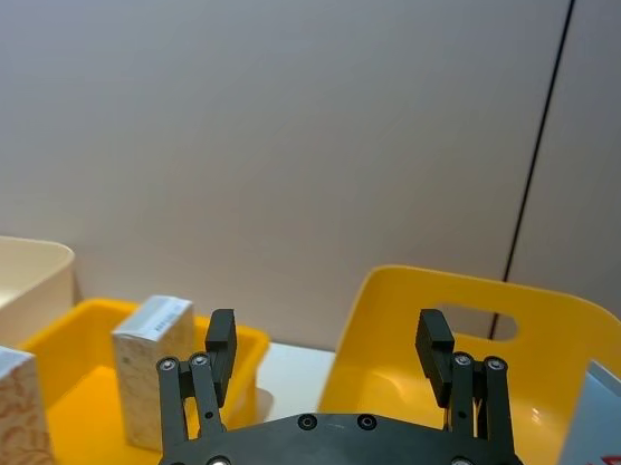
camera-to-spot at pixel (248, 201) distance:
43.7 centimetres.
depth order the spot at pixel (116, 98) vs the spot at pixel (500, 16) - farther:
The spot at pixel (116, 98).
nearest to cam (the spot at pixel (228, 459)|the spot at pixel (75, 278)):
The spot at pixel (228, 459).
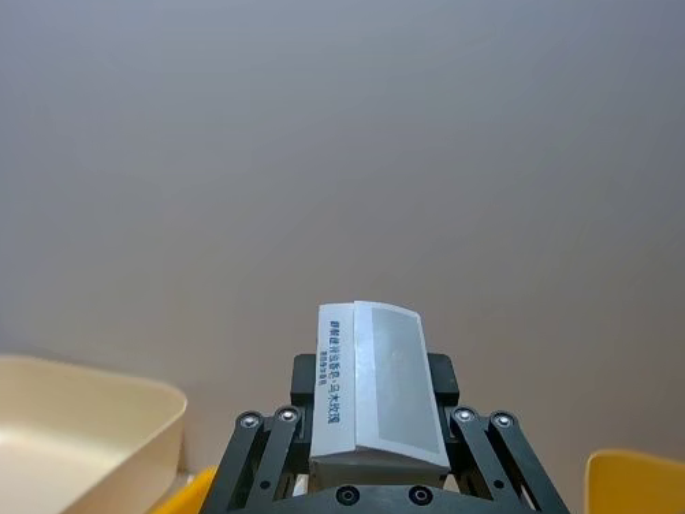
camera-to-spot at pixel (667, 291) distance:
36.4 centimetres.
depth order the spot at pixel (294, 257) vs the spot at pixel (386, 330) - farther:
The spot at pixel (294, 257).
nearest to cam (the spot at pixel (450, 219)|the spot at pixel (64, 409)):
The spot at pixel (450, 219).
